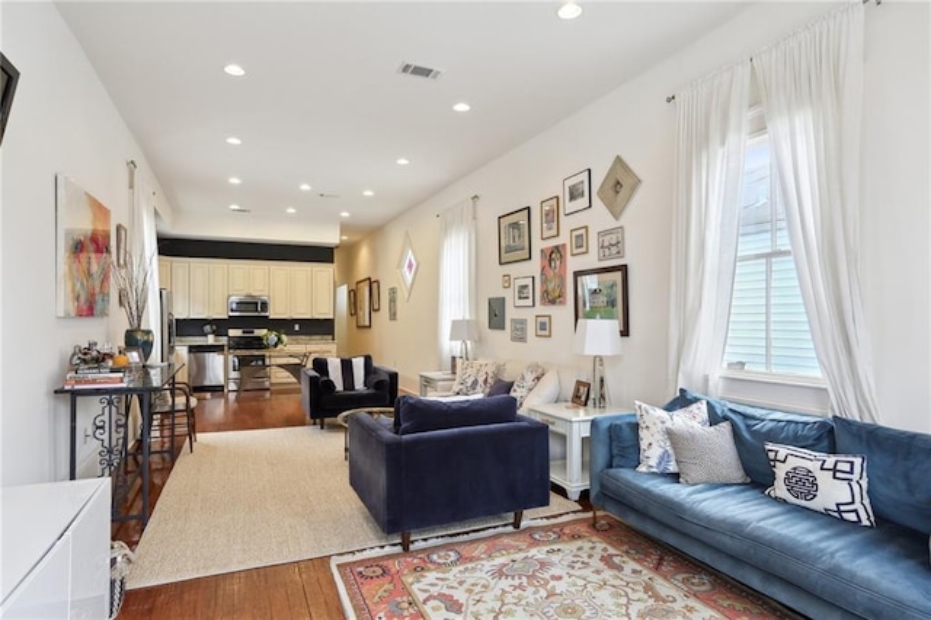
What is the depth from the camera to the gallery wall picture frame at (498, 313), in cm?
598.8
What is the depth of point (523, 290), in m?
5.457
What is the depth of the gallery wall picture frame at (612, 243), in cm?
424.2
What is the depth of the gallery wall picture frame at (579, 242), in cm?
463.7
